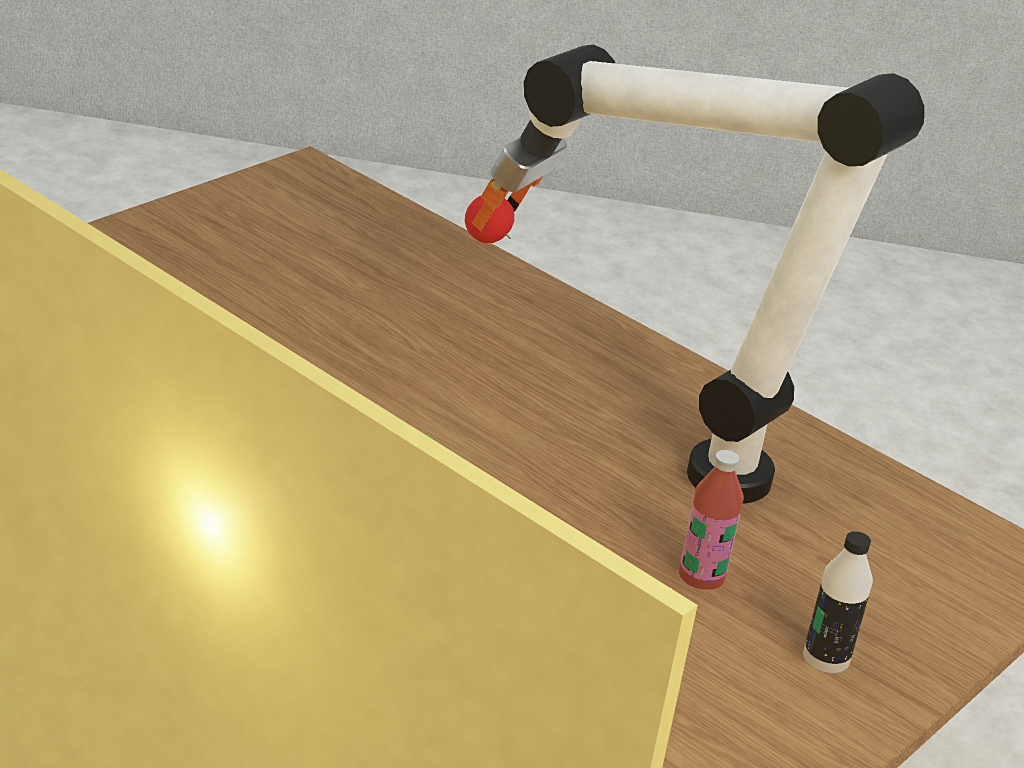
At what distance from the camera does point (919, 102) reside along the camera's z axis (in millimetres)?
2259

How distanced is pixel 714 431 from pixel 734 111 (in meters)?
0.460

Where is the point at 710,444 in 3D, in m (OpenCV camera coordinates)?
(0.282, 0.086, 2.606)

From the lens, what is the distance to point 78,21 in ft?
15.277

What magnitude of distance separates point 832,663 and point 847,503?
0.377 m

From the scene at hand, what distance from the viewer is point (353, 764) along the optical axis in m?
1.904

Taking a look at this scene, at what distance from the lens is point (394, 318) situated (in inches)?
114.14

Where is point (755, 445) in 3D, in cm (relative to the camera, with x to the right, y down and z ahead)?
(34.0, 8.6, 256.2)

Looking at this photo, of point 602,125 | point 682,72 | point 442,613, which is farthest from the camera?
point 602,125

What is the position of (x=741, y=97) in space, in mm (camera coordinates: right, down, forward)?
(293, -365, 2341)

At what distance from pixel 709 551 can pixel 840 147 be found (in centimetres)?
54.3

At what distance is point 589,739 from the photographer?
1631 millimetres

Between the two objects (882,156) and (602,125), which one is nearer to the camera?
(882,156)

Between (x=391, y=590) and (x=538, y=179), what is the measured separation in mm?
1106

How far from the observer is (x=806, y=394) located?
159.27 inches

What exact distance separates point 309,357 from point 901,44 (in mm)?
2210

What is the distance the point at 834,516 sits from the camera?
258.4cm

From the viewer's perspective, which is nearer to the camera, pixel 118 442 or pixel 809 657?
pixel 118 442

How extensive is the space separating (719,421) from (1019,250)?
7.870ft

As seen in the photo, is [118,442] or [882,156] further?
[882,156]

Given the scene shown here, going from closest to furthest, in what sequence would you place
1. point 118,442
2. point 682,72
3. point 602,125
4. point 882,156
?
1. point 118,442
2. point 882,156
3. point 682,72
4. point 602,125

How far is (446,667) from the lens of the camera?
5.700 feet

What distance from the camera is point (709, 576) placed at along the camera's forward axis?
2.400 meters
